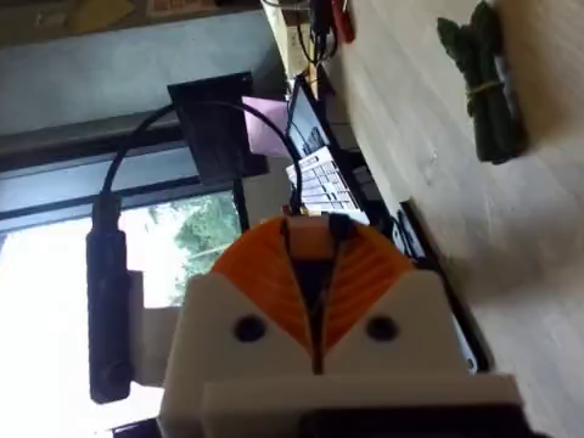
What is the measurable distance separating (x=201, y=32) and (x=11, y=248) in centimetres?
225.4

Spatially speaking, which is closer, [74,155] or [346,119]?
[346,119]

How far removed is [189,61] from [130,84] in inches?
19.14

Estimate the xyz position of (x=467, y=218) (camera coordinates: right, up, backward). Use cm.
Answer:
(14.8, 0.1, -37.1)

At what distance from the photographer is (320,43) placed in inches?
29.32

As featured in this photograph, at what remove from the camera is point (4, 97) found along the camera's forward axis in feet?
10.84

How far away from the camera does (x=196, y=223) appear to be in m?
3.85

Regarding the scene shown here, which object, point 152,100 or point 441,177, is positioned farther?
point 152,100

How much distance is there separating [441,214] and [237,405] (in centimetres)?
37.1

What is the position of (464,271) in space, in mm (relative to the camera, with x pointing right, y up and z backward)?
(154, -47, -394)

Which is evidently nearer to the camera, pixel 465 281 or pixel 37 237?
pixel 465 281

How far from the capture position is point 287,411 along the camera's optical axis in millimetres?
91

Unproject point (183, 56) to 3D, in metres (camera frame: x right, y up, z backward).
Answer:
(-0.798, 1.196, -3.289)

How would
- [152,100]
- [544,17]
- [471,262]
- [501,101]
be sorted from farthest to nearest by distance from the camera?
[152,100] > [471,262] > [501,101] > [544,17]

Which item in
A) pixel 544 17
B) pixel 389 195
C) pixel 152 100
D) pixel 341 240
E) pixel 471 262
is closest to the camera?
pixel 341 240

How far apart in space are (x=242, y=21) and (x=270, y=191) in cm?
122.8

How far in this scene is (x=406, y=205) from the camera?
51.1 cm

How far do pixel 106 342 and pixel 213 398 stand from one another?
266mm

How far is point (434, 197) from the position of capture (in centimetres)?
43.2

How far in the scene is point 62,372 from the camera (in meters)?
3.01

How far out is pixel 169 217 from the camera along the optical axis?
385.6 centimetres

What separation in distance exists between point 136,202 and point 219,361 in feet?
13.14

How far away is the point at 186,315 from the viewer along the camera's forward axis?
126 millimetres
